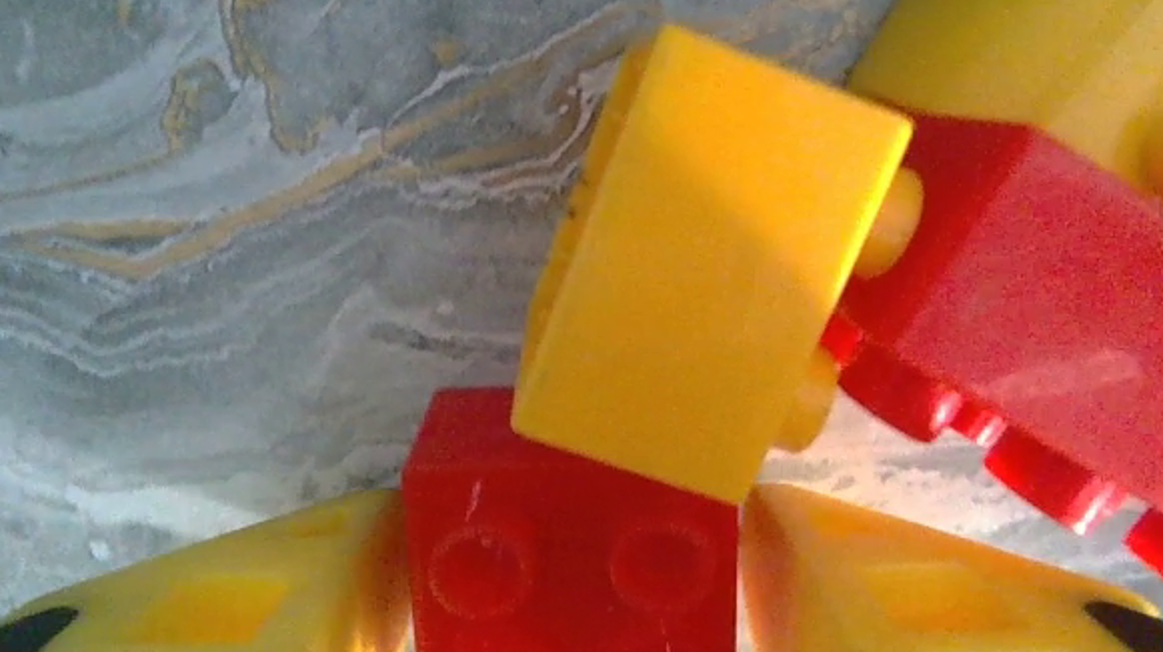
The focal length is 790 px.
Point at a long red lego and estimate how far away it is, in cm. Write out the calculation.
Pixel: (573, 579)
Opposite edges: (411, 552), (735, 552)
Apparent size = 735 - 411 = 324 px
Actual size ≈ 3.0 cm
Distance from the camera = focal length × actual size / apparent size = 790 × 3.0 / 324 = 7.3 cm
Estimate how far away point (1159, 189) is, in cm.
6.5
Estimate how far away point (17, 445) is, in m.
0.093
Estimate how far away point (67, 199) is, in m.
0.087
